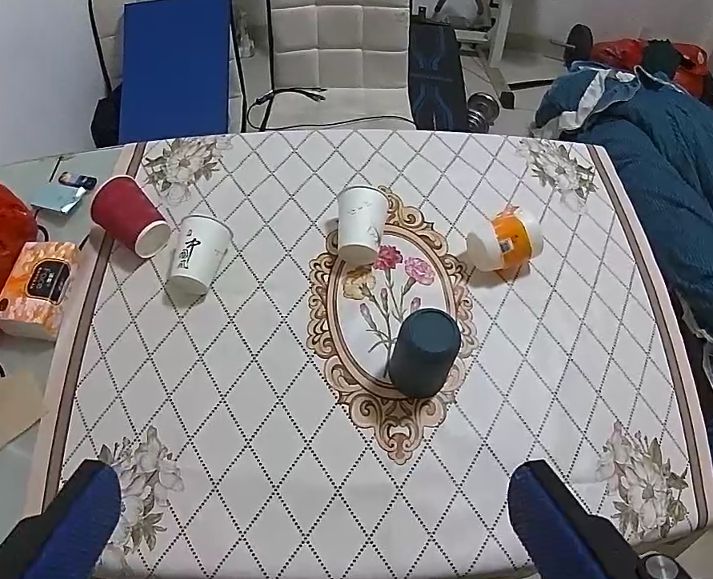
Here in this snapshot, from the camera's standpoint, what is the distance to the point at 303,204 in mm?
720

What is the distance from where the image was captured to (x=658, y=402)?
22.48 inches

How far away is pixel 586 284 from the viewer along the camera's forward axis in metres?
0.668

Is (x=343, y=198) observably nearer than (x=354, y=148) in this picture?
Yes

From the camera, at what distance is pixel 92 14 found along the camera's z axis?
1077mm

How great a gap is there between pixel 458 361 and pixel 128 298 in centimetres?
44.4

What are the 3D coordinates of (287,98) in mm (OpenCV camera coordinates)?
(-191, -560, 1353)

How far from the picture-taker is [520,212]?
0.635 metres

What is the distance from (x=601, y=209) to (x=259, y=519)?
2.297 ft

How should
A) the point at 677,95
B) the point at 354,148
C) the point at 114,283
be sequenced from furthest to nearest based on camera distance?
the point at 677,95 > the point at 354,148 > the point at 114,283

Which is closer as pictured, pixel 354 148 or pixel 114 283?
pixel 114 283

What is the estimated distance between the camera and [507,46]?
2437mm

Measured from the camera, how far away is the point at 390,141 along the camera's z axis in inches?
31.76

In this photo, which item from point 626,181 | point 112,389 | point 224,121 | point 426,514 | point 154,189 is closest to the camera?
point 426,514

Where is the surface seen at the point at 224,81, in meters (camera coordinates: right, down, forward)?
(-0.330, -0.543, 1.161)

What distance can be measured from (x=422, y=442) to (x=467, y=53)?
2.345 m

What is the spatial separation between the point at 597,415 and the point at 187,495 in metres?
0.506

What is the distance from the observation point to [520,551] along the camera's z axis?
467 mm

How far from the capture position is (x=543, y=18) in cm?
225.5

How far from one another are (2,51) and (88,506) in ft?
3.500

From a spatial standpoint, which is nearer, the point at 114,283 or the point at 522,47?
the point at 114,283

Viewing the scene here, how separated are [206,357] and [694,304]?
131.9cm

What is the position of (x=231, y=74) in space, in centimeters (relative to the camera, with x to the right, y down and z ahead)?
(-34.1, -61.7, 127.4)
